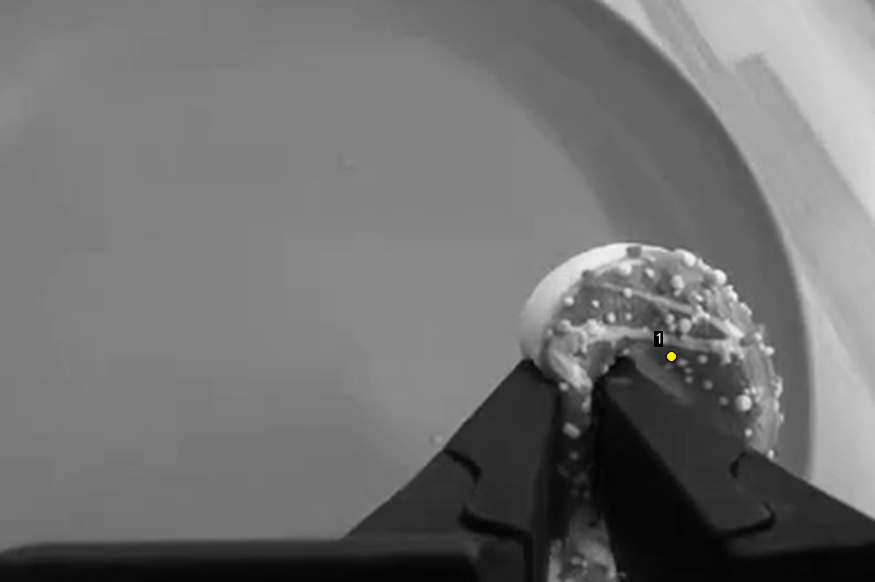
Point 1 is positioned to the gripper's right.
